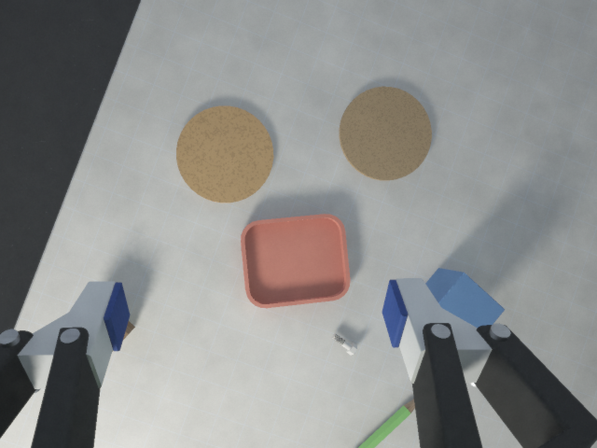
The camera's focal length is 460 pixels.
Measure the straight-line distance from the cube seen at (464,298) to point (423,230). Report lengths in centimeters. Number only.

7.8

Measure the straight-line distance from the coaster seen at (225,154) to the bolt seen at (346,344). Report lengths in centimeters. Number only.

20.9

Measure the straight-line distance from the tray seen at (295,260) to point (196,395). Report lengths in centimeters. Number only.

15.3

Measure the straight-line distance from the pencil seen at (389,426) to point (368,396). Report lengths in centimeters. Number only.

3.1

